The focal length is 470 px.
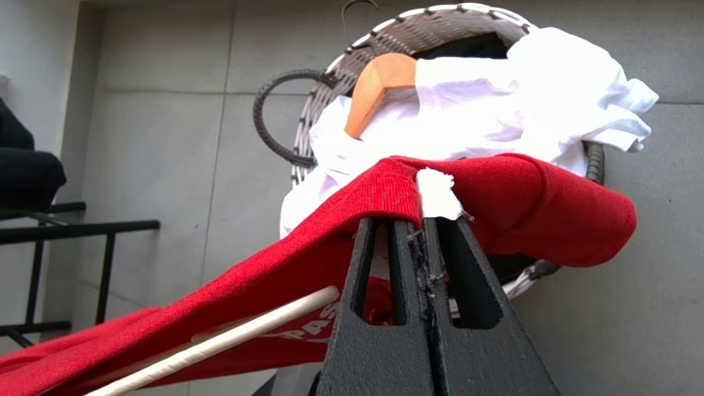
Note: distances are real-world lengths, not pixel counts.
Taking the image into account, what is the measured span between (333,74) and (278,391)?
52.3 centimetres

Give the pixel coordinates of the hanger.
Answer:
(381, 87)

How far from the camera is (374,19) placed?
1.011m

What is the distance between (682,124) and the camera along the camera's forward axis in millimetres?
707

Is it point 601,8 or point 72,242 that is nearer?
point 601,8

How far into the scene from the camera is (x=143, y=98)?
58.03 inches

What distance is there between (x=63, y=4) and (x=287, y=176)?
3.291 feet

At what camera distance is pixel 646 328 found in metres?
0.715

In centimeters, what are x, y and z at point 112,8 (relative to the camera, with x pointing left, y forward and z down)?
(79.5, 159.1, -63.0)

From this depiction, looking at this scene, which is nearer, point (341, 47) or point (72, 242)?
point (341, 47)

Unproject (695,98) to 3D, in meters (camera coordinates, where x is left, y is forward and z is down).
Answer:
(-0.526, 0.700, -0.153)

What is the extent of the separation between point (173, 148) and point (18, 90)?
0.532m

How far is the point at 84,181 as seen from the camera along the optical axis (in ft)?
5.386

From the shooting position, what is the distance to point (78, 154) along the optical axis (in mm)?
1620

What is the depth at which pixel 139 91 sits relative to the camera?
1.486m

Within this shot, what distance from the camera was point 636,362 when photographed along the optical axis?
71.9 cm

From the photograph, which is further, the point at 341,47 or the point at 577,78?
the point at 341,47

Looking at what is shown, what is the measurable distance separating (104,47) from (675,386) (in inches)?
70.58
